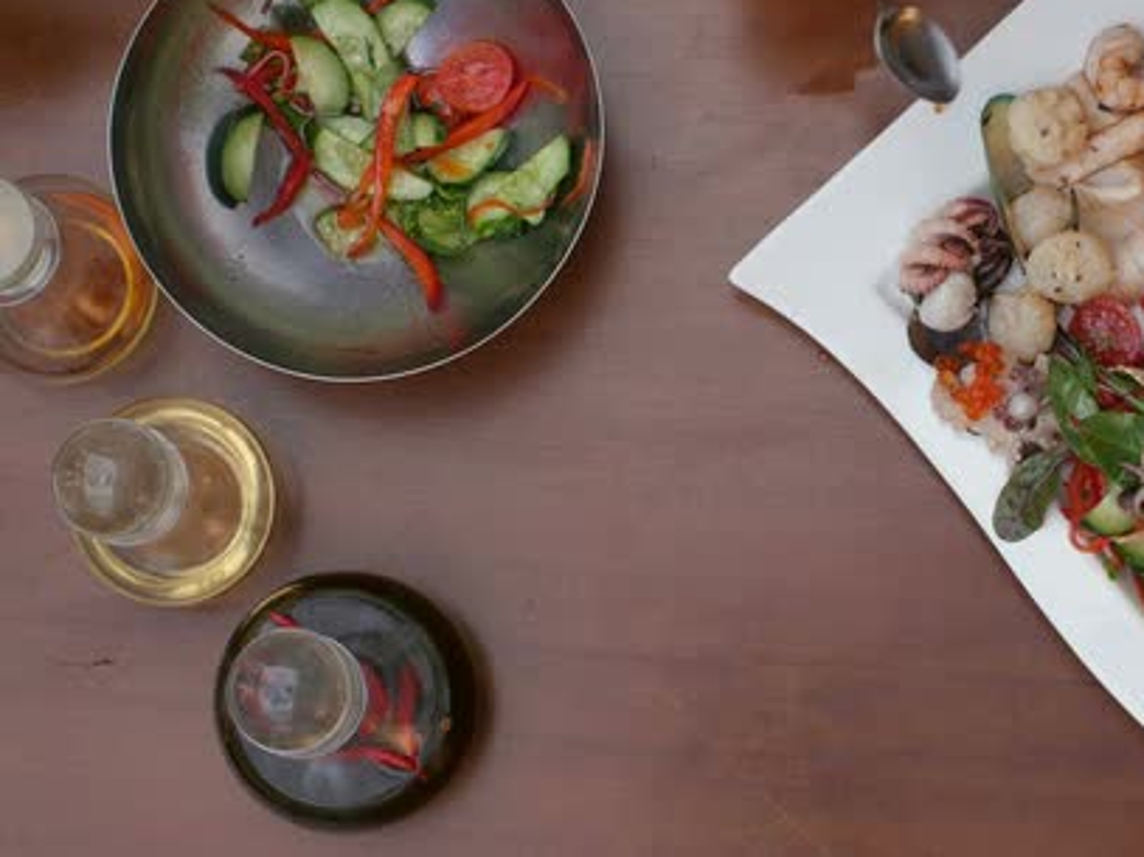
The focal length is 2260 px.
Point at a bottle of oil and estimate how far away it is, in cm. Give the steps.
Location: (167, 498)
Edge pixels: (54, 462), (268, 532)
Span in pixels = √((268 - 54)² + (532 - 462)²) = 225 px
Actual span ≈ 9.0 cm
Depth = focal length · actual span / span in pixels = 2260 · 9.0 / 225 = 90.4 cm
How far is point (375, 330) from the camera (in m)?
0.915
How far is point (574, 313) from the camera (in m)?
0.936
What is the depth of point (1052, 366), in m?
0.912
